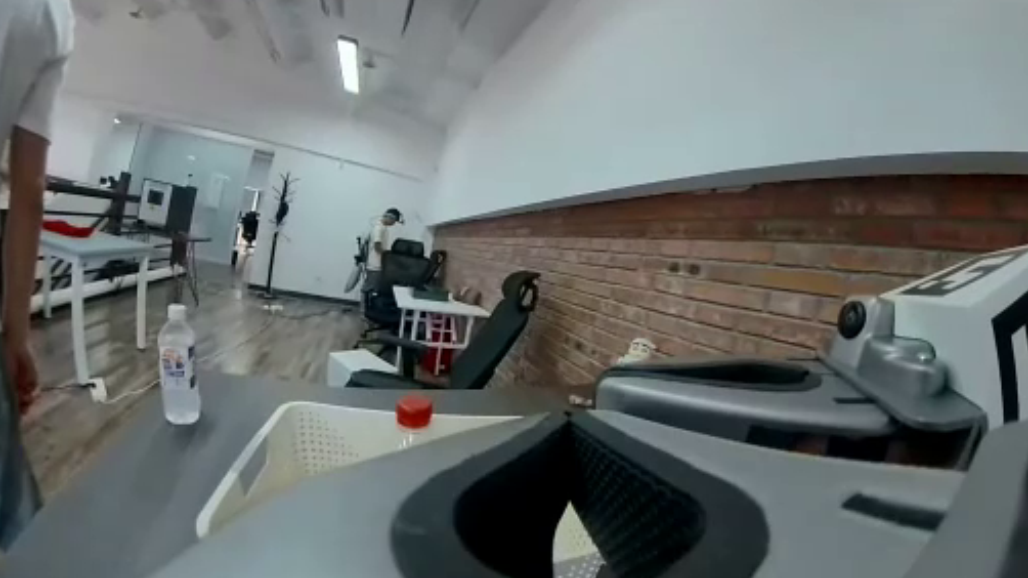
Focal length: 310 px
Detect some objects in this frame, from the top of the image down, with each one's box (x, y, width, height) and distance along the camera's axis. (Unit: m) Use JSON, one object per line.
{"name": "black office chair", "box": [360, 240, 72, 100], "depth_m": 3.056}
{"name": "black office chair", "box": [346, 271, 193, 118], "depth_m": 1.198}
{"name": "clear plastic bottle", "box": [395, 394, 39, 55], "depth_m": 0.242}

